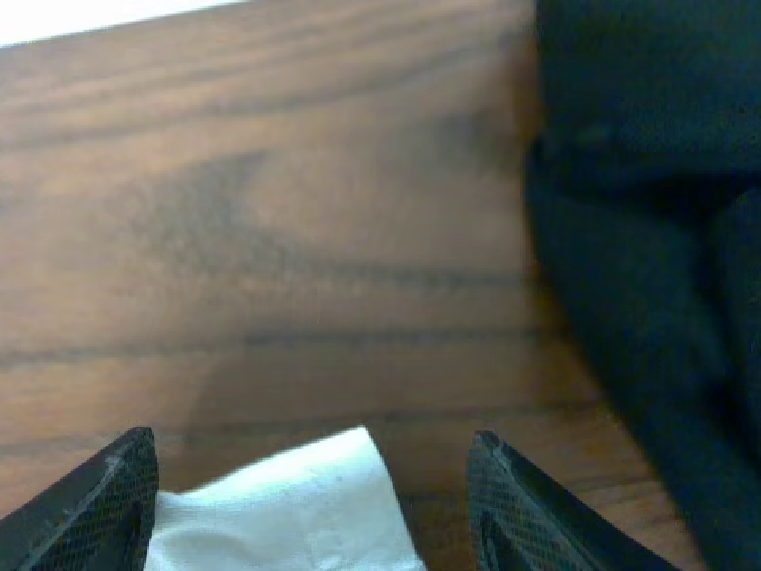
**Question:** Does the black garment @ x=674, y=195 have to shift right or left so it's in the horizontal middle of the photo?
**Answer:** Left.

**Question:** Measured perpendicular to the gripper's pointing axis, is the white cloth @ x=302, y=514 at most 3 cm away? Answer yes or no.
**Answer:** Yes.

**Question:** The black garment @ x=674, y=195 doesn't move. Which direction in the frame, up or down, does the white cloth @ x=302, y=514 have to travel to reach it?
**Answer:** Up.

